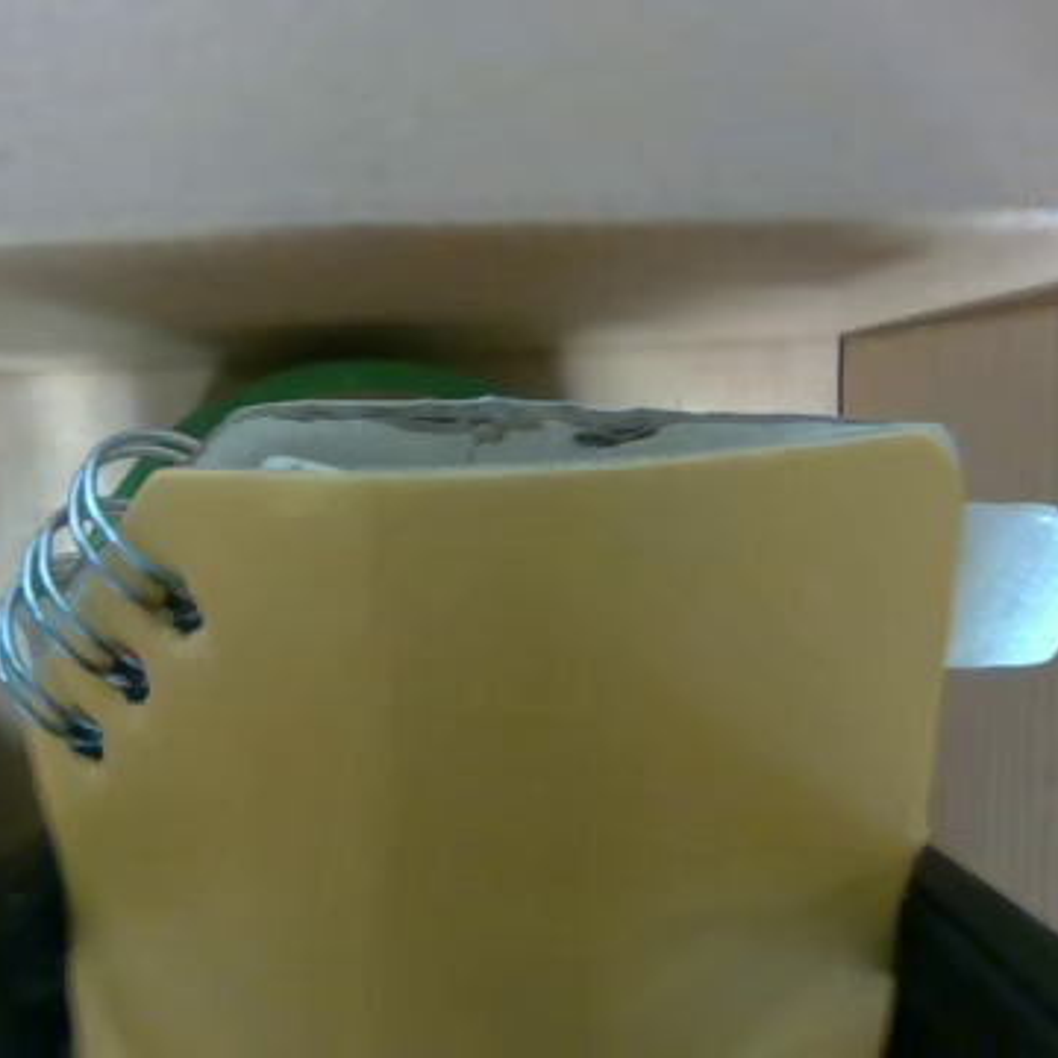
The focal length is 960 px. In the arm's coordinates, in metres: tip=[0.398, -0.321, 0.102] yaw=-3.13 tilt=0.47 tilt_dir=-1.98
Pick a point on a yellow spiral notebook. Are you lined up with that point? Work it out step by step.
Yellow spiral notebook: pixel (486, 768)
Where the gripper would land: (456, 865)
Gap right in the image ≈ -0.004 m
Gap up in the image ≈ 0.018 m
Image right, in the arm's axes = (cos(yaw), sin(yaw)) = (cos(-3.13), sin(-3.13)) = (-1.000, -0.012)
Image up, in the arm's axes = (-sin(yaw), cos(yaw)) = (0.012, -1.000)
Move = gap right · image right + gap up · image up = -0.004 · (-1.000, -0.012) + 0.018 · (0.012, -1.000) = (0.004, -0.018) m
New position = tip + move = (0.398, -0.321) + (0.004, -0.018) = (0.402, -0.339) m
Length of the move = √(0.004² + (-0.018)²) = 0.018 m
Lined up (within 0.02 m)? 0.018 < 0.02, so yes
